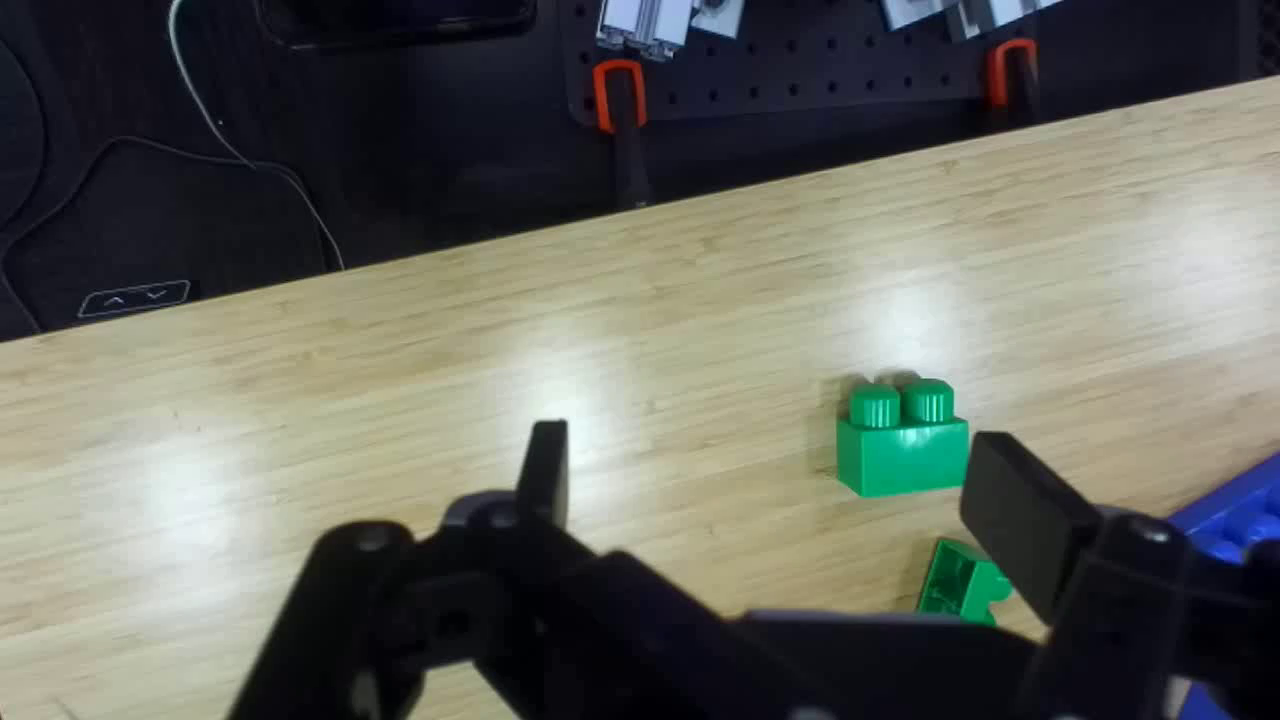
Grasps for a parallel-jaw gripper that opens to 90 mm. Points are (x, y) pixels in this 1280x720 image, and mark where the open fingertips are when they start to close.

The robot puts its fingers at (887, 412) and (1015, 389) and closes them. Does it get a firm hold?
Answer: No

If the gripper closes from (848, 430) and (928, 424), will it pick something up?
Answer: No

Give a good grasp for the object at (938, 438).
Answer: [[814, 435], [960, 418]]

